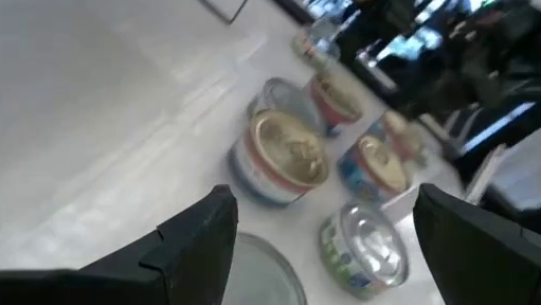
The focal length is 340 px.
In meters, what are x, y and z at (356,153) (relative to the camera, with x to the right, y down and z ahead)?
(0.101, 0.000, 0.398)

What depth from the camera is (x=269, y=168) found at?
272 millimetres

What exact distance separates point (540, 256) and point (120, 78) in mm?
304

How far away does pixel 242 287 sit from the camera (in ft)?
0.668

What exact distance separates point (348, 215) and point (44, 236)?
228 mm

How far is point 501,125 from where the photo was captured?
653 millimetres

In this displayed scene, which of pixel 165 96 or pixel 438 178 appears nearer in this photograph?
pixel 165 96

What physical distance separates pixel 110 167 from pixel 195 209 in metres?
0.173

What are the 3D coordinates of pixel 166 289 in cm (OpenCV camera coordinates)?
(-1.8, 2.4, 6.3)

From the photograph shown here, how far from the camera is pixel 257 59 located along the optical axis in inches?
18.67

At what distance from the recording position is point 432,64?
47.0 cm

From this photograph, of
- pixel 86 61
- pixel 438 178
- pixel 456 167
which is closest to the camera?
pixel 86 61

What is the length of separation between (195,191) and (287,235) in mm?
88

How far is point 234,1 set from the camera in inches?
21.86

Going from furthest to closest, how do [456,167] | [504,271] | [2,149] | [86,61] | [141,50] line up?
1. [456,167]
2. [141,50]
3. [86,61]
4. [2,149]
5. [504,271]

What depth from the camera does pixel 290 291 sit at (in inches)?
8.74

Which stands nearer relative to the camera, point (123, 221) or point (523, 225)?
point (123, 221)

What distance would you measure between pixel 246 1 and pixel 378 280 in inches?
19.51

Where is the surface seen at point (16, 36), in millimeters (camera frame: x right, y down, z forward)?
(-185, -85, 258)

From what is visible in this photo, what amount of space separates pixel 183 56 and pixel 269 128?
0.141m

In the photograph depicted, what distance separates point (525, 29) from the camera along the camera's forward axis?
0.389 m

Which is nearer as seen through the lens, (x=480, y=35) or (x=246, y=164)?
(x=246, y=164)

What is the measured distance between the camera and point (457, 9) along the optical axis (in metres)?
0.411
